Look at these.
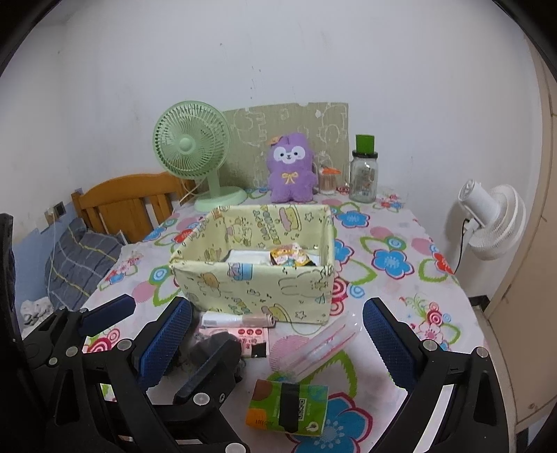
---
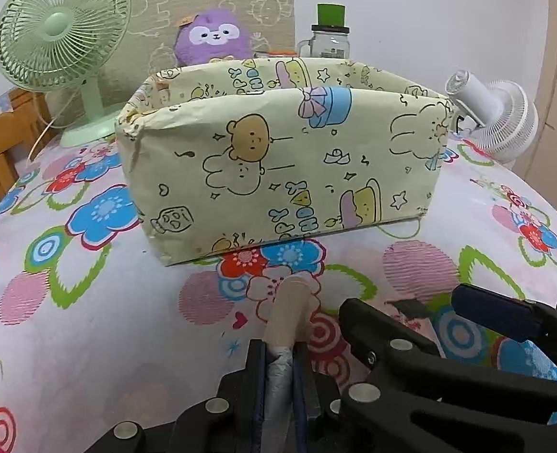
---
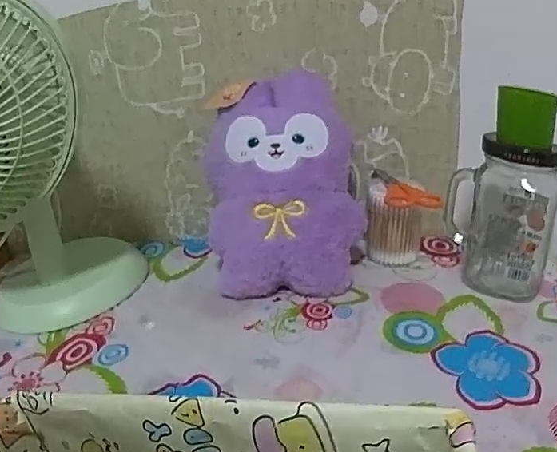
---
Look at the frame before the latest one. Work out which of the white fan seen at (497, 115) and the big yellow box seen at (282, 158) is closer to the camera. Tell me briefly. Looks like the big yellow box.
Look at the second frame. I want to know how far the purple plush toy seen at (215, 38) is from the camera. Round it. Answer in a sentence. That's 45 centimeters.
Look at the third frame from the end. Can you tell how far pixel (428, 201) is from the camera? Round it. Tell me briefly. About 65 centimeters.
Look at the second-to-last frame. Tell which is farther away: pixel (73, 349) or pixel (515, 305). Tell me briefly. Probably pixel (73, 349).
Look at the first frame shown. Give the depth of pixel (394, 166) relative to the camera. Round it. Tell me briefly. 61 centimeters.
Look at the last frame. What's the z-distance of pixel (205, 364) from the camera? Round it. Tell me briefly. 35 centimeters, roughly.
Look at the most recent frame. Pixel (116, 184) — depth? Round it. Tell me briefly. Close to 56 centimeters.
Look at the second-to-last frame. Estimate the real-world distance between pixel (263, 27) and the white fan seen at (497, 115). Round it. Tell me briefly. Just about 63 centimeters.
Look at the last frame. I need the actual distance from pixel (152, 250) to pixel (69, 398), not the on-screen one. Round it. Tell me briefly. Just about 38 centimeters.
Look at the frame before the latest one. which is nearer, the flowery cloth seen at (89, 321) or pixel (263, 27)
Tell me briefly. Closer: the flowery cloth seen at (89, 321)
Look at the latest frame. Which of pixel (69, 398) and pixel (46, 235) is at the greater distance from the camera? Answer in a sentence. Pixel (46, 235), it's more distant.
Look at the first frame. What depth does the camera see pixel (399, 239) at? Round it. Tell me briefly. 40 centimeters from the camera.
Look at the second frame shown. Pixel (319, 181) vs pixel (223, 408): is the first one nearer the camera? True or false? false
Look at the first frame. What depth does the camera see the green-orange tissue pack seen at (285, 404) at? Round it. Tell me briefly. Maybe 15 centimeters.
